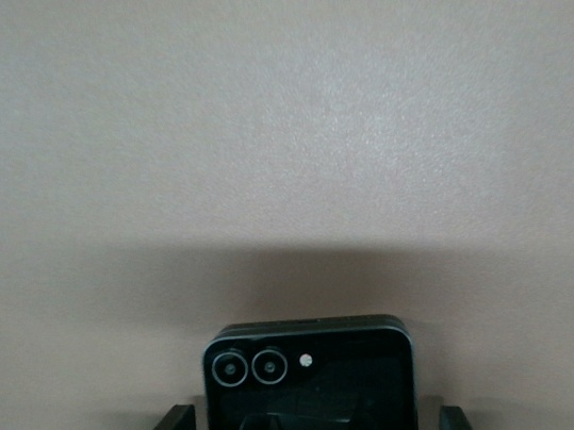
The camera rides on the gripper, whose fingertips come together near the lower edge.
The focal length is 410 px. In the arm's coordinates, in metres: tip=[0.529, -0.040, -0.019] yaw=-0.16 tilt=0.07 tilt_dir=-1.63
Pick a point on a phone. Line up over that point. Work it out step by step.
Phone: at (311, 401)
Spot straight below the gripper: (318, 416)
Error right in the image ≈ 0.000 m
Error up in the image ≈ 0.023 m
Image right, in the arm's axes = (cos(yaw), sin(yaw)) = (cos(-0.16), sin(-0.16)) = (0.987, -0.159)
Image up, in the arm's axes = (-sin(yaw), cos(yaw)) = (0.159, 0.987)
Move = error right × image right + error up × image up = 0.000 × (0.987, -0.159) + 0.023 × (0.159, 0.987) = (0.004, 0.023) m
Goal = tip + move = (0.529, -0.040) + (0.004, 0.023) = (0.533, -0.017) m
Distance to move = √(0.004² + 0.023²) = 0.023 m
Already lined up (within 0.02 m)? 0.023 ≥ 0.02, so no
